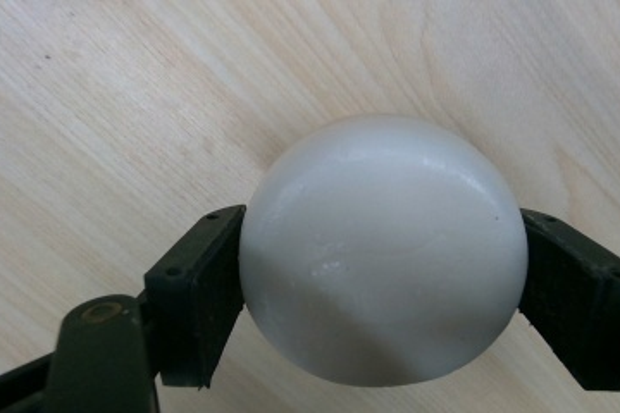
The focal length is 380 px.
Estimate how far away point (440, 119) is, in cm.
13.3
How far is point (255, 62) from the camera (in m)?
0.13
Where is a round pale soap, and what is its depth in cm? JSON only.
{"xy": [384, 250], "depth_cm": 7.5}
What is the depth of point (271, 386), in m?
0.17
